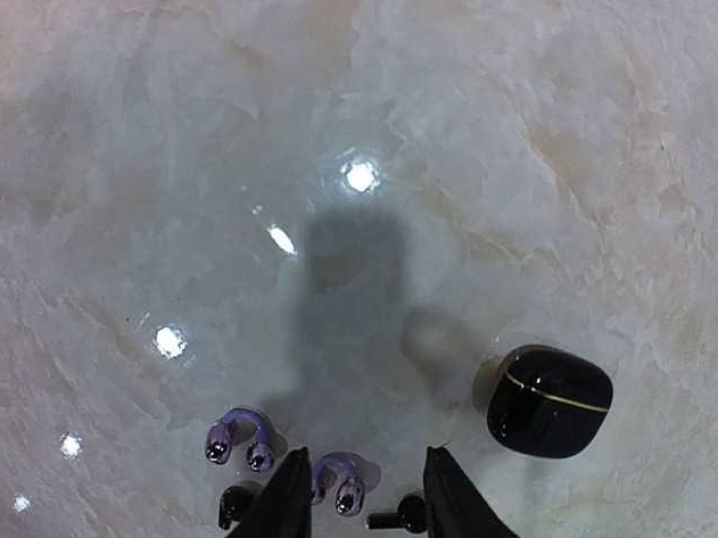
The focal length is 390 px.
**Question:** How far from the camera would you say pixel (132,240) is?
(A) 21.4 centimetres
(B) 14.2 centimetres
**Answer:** (B) 14.2 centimetres

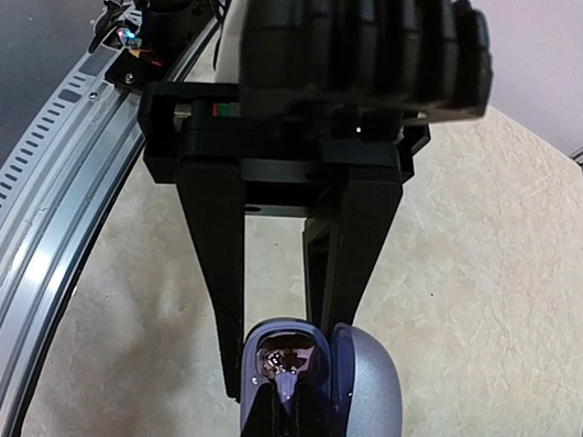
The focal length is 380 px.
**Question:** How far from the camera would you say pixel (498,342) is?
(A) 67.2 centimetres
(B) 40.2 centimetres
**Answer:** (B) 40.2 centimetres

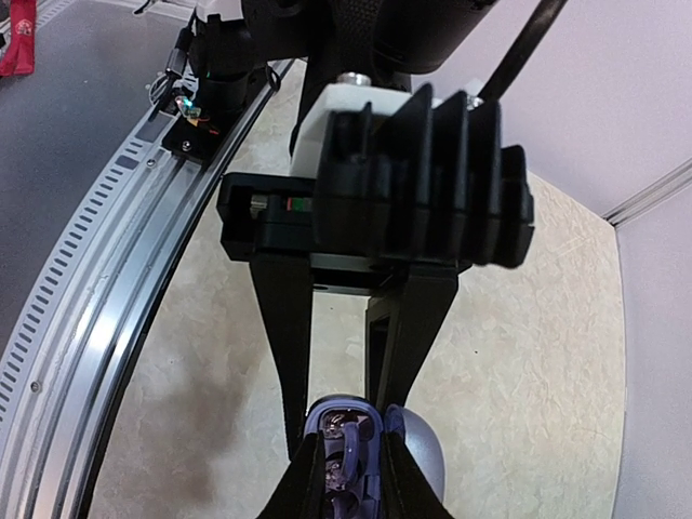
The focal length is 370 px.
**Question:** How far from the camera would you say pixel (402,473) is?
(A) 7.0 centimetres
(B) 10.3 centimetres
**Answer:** (A) 7.0 centimetres

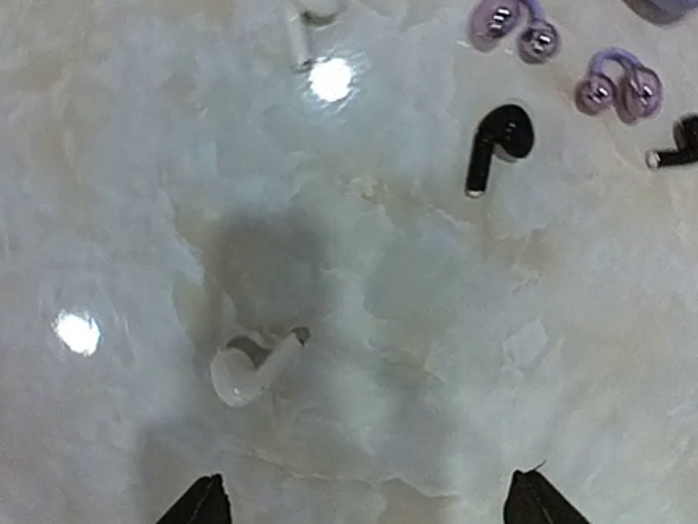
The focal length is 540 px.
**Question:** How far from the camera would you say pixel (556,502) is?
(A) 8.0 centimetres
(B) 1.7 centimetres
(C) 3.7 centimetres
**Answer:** (A) 8.0 centimetres

